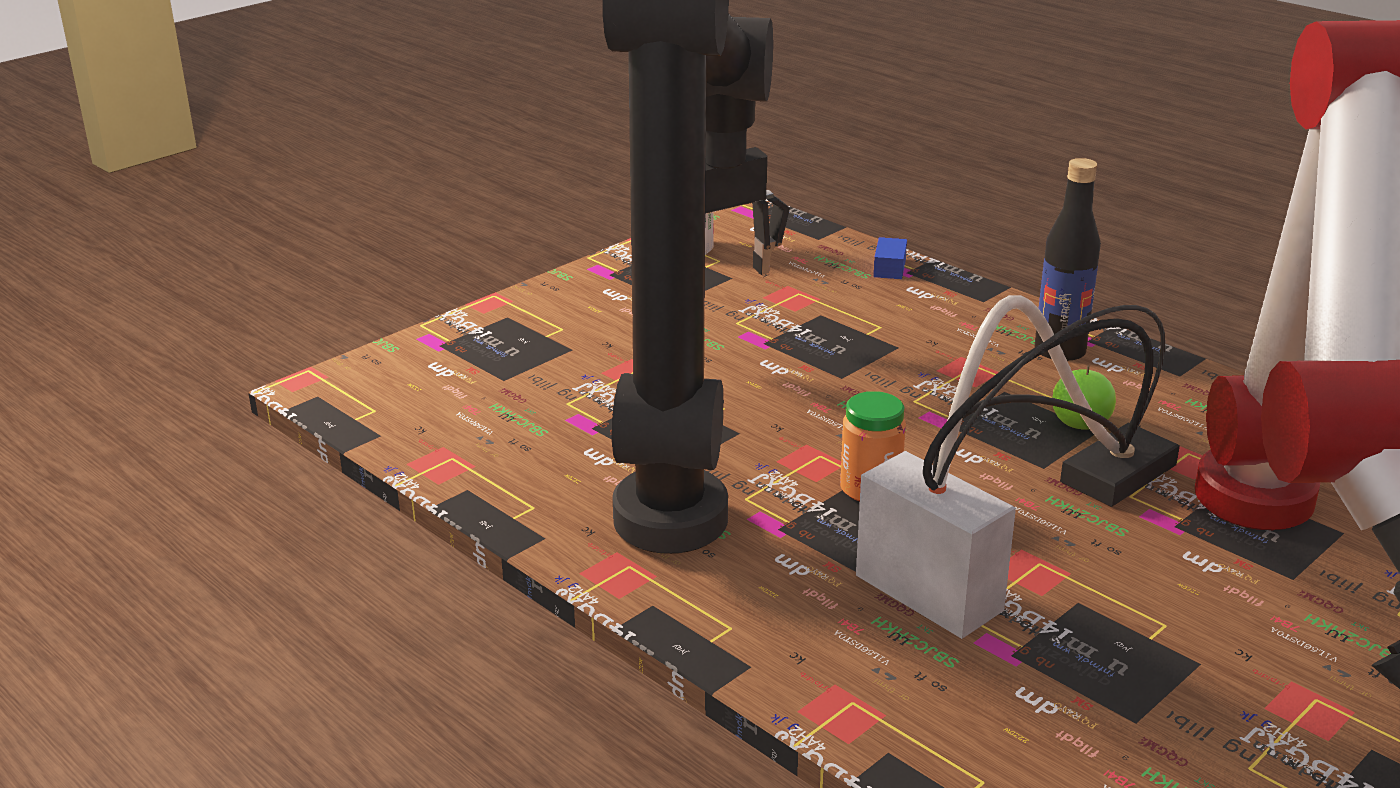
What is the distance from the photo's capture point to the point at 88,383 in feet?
11.21

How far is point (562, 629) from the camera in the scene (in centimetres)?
265.7

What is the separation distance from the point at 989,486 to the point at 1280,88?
13.233 feet

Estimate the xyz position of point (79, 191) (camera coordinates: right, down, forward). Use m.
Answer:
(-1.759, -0.574, 4.385)

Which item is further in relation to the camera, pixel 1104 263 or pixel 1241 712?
pixel 1104 263

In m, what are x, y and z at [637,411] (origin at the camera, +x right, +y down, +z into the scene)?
(-0.057, 0.016, 1.415)

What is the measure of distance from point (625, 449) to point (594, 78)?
3.97m

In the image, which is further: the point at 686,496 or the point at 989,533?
the point at 686,496

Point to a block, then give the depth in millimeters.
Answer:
(890, 258), 1970 millimeters

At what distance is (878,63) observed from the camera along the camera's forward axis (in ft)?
17.54

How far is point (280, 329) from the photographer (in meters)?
3.64

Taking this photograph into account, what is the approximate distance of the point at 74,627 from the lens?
8.763 ft

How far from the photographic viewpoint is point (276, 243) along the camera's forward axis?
4.07m

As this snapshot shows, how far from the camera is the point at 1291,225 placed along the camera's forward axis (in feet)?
4.43

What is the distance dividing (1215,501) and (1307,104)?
41.1 cm

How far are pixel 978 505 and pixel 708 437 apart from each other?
25.1cm

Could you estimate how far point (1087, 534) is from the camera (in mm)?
1488

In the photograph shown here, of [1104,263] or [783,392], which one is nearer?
[783,392]
